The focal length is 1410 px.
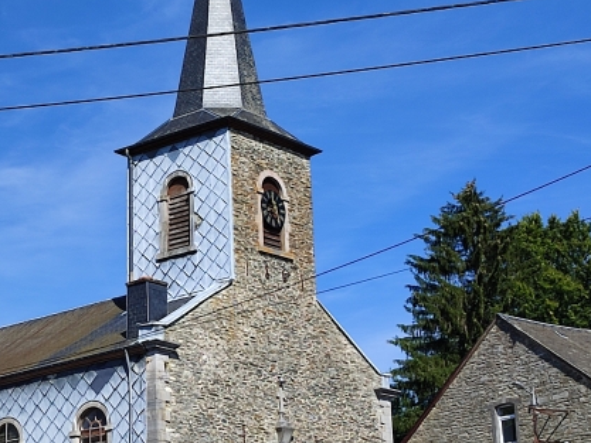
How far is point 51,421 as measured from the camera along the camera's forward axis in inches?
1279

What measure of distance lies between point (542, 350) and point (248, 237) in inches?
358

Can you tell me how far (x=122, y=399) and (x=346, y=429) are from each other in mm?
6810

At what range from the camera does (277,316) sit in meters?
34.5

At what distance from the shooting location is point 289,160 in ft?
119

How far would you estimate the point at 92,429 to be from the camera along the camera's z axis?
31689mm

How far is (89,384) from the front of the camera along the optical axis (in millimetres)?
32018

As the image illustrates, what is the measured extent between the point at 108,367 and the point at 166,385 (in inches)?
67.6

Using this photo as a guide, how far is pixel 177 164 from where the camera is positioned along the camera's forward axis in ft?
117

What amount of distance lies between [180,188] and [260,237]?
2.55 metres

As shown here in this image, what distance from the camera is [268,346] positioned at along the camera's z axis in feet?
111

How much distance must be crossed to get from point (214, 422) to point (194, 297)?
346cm

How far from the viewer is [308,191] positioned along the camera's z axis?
36763 millimetres

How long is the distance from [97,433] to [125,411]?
1.08 meters

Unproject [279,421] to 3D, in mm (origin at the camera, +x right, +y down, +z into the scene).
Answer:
(-365, 4755, 33541)

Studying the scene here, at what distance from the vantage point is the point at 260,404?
109ft

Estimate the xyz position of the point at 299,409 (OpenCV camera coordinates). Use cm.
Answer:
(11, 457, 3420)

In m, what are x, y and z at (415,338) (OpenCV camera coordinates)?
(4.42, 4.36, 52.73)
